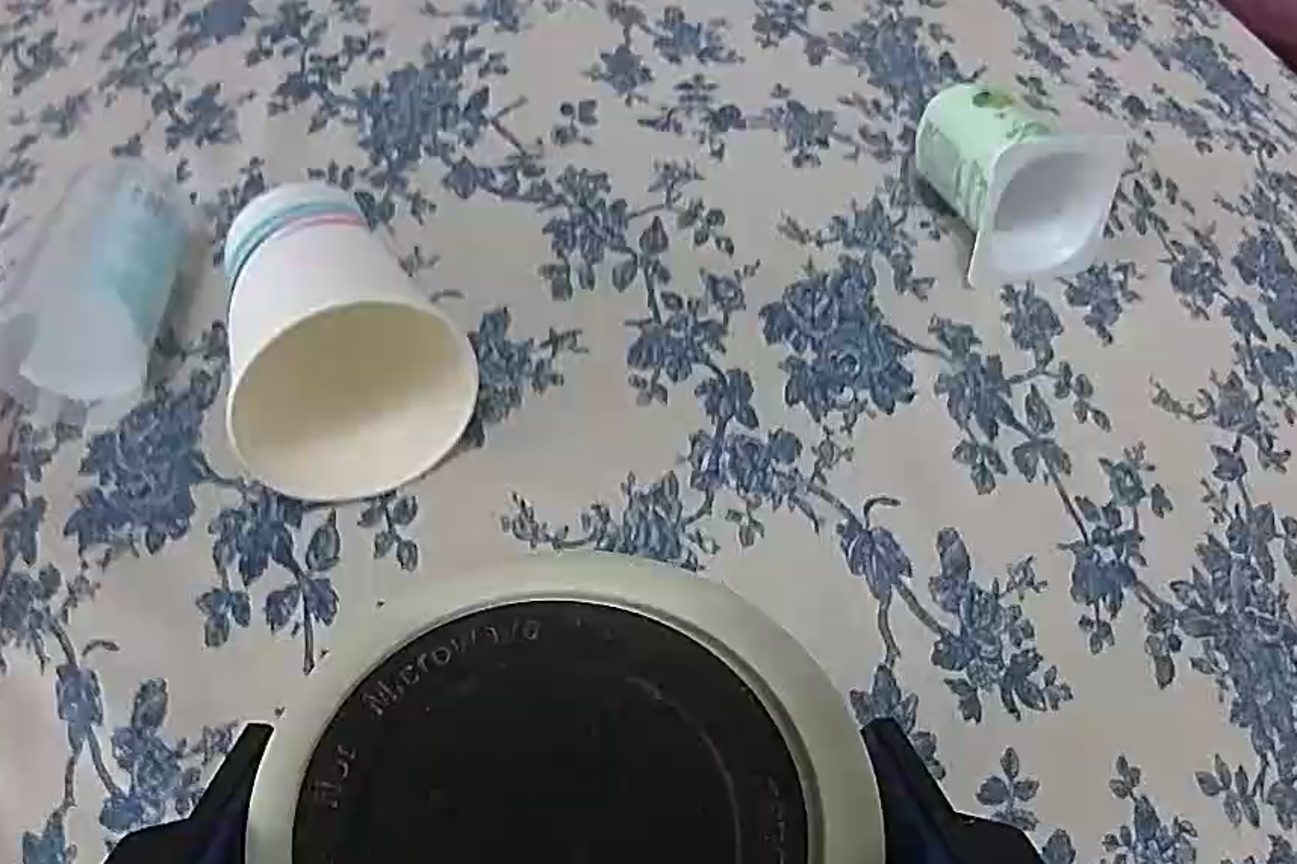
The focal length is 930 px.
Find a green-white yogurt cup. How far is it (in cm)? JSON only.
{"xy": [1025, 179], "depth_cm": 28.4}
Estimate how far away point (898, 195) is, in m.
0.344
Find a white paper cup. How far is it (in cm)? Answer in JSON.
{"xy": [336, 360], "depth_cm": 23.9}
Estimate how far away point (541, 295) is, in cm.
31.6
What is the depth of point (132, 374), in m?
0.291
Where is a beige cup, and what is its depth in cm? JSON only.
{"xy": [563, 860], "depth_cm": 8.8}
